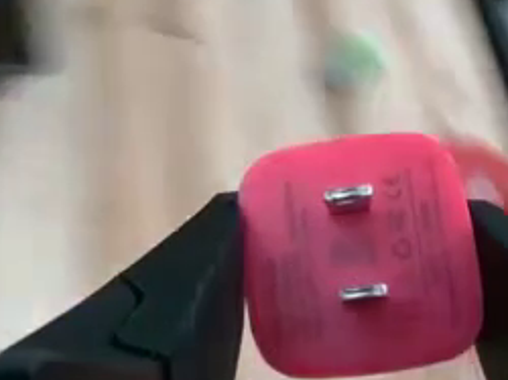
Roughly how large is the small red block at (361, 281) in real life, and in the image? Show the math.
Actual size ≈ 3.3 cm
Edges: (339, 139), (376, 373)
Apparent size = √((376 - 339)² + (373 - 139)²) = 237 px
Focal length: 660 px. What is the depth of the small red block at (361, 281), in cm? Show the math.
Distance = focal length · actual size / apparent size = 660 · 3.3 / 237 = 9.2 cm
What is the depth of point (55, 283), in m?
0.311
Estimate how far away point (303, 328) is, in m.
0.091
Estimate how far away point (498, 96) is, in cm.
61.3
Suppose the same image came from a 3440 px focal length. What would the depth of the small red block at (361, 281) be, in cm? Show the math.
Distance = focal length · actual size / apparent size = 3440 · 3.3 / 237 = 47.9 cm
